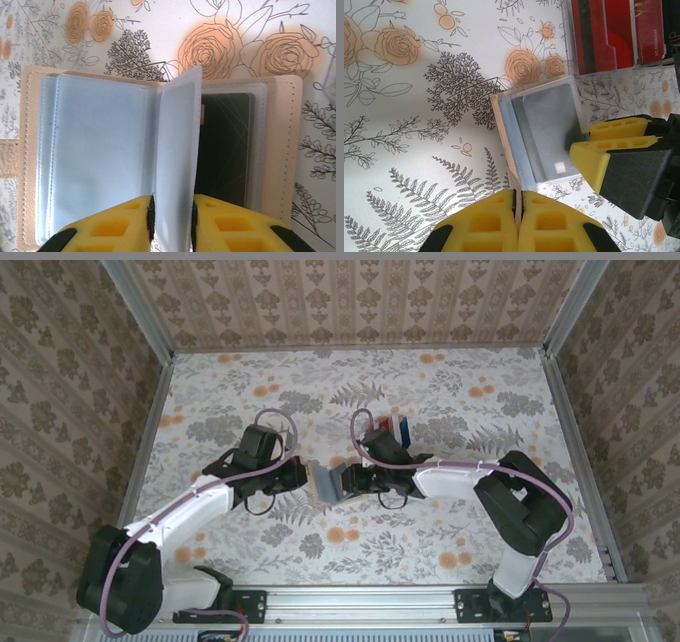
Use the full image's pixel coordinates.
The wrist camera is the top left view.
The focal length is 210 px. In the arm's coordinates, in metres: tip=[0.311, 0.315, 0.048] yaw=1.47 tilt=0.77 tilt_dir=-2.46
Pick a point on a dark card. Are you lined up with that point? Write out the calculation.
Dark card: at (225, 147)
Spot straight below the gripper: (174, 202)
Offset right in the picture ≈ 0.018 m
Offset up in the picture ≈ 0.025 m
Picture right, in the arm's axes = (cos(yaw), sin(yaw)) = (cos(1.47), sin(1.47)) = (0.101, 0.995)
Picture up, in the arm's axes = (-sin(yaw), cos(yaw)) = (-0.995, 0.101)
Move = offset right × picture right + offset up × picture up = 0.018 × (0.101, 0.995) + 0.025 × (-0.995, 0.101) = (-0.023, 0.020) m
New position = tip + move = (0.311, 0.315) + (-0.023, 0.020) = (0.288, 0.335) m
Distance to move = √((-0.023)² + 0.020²) = 0.030 m
Lined up (within 0.02 m)? 0.030 ≥ 0.02, so no
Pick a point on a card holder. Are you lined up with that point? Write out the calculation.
Card holder: at (294, 131)
Spot straight below the gripper: (174, 202)
Offset right in the picture ≈ 0.048 m
Offset up in the picture ≈ 0.032 m
Picture right, in the arm's axes = (cos(yaw), sin(yaw)) = (cos(1.47), sin(1.47)) = (0.101, 0.995)
Picture up, in the arm's axes = (-sin(yaw), cos(yaw)) = (-0.995, 0.101)
Move = offset right × picture right + offset up × picture up = 0.048 × (0.101, 0.995) + 0.032 × (-0.995, 0.101) = (-0.027, 0.051) m
New position = tip + move = (0.311, 0.315) + (-0.027, 0.051) = (0.284, 0.366) m
Distance to move = √((-0.027)² + 0.051²) = 0.058 m
Lined up (within 0.02 m)? 0.058 ≥ 0.02, so no
